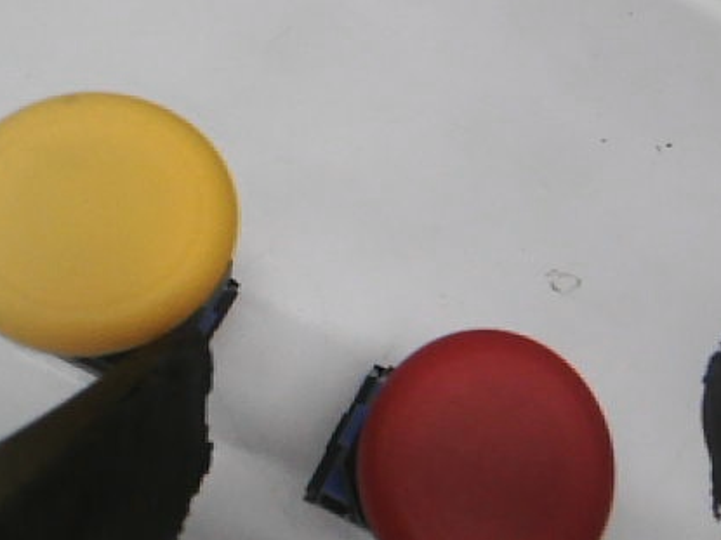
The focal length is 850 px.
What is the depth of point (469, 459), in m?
0.125
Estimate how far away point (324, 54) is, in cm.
22.2
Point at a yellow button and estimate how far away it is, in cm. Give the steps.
Location: (91, 209)
Opposite edges: (90, 94), (90, 355)
Size in the image = 355 - 94 = 261 px
True size ≈ 3.9 cm
Depth = focal length * true size / size in the image = 850 * 3.9 / 261 = 12.7 cm
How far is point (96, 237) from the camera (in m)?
0.121
